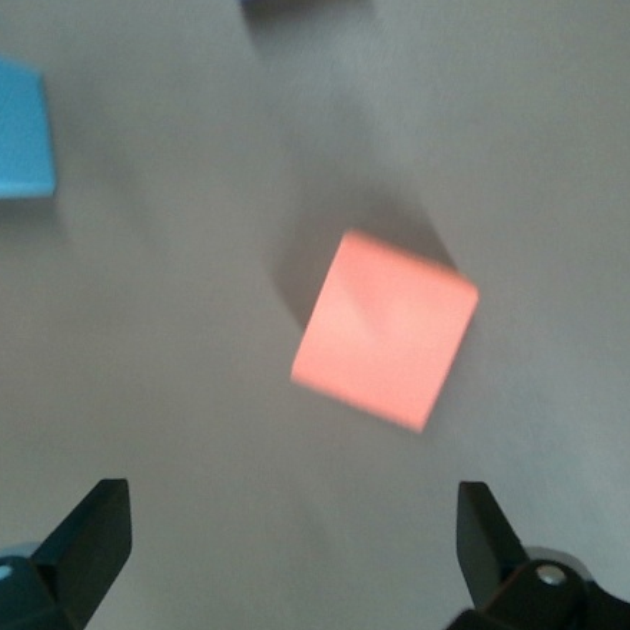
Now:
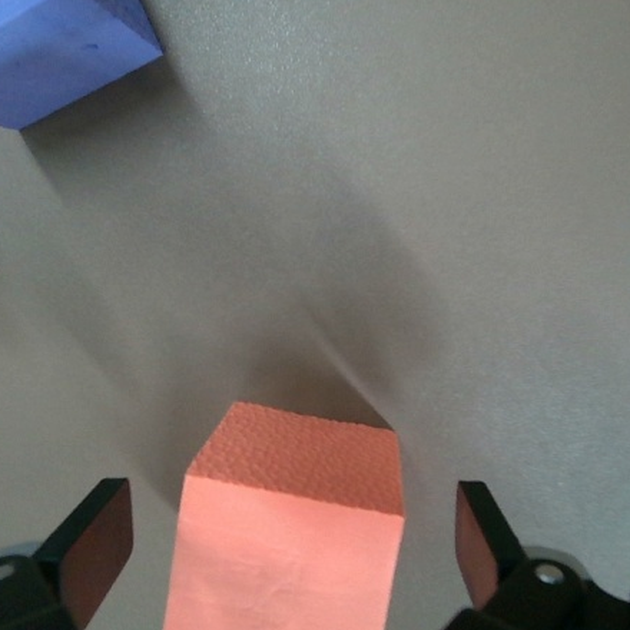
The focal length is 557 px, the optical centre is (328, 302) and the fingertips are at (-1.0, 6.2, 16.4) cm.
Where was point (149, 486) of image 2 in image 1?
[278, 294]
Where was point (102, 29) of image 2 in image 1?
out of view
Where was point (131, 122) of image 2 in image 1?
[322, 11]
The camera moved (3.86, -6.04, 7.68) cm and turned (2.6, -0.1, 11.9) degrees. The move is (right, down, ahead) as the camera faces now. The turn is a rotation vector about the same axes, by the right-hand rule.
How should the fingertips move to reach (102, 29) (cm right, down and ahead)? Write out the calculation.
Same point in image 1: out of view, so can't triangulate
Depth by eye ≈ 15.4 cm
Right of the camera = (x - centre x) * depth / focal length = (102 - 328) * 15.4 / 557 = -6.2 cm
Down from the camera = (y - centre y) * depth / focal length = (29 - 302) * 15.4 / 557 = -7.5 cm
Offset = (right, down, depth) - fingertips = (-6.2, -7.5, 15.4) - (-1.0, 6.2, 16.4) = (-5.2, -13.7, -1.0) cm
Between the fingers? no
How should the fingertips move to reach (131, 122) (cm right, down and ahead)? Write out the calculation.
Same point in image 1: (322, 11)
Lens distortion: small
Without the rotation = (322, 11) rotated by (-2.6, 0.1, -11.9) degrees = (267, 49)
Shift in x = 267 - 131 = 136 px
Pixels from centre = 267 - 328 = -61 px
Depth = (focal length * move right - pixels from centre * move ahead) / shift = (557 * 3.86 - (-61) * 7.68) / 136 = (2150.02 - (-468.48)) / 136 = 2618.5 / 136 = 19.3 cm
Right of the camera = (x - centre x) * depth / focal length = (131 - 328) * 19.3 / 557 = -6.8 cm
Down from the camera = (y - centre y) * depth / focal length = (122 - 302) * 19.3 / 557 = -6.2 cm
Offset = (right, down, depth) - fingertips = (-6.8, -6.2, 19.3) - (-1.0, 6.2, 16.4) = (-5.8, -12.4, 2.9) cm
Between the fingers? no
